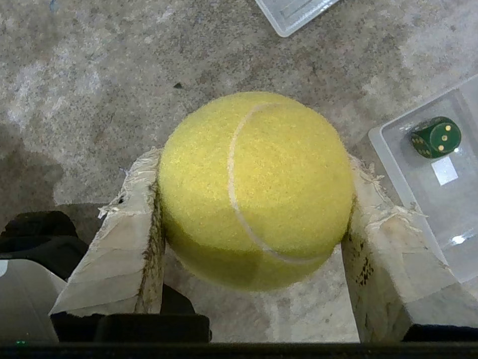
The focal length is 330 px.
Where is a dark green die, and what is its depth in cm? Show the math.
Pixel: (436, 137)
Edge pixels: (428, 121), (445, 155)
Apparent size = √((445 - 428)² + (155 - 121)²) = 38 px
Physical size ≈ 5.6 cm
Depth = focal length × physical size / apparent size = 330 × 5.6 / 38 = 48.6 cm
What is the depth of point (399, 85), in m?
0.516
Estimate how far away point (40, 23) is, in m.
0.540
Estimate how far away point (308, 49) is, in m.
0.518
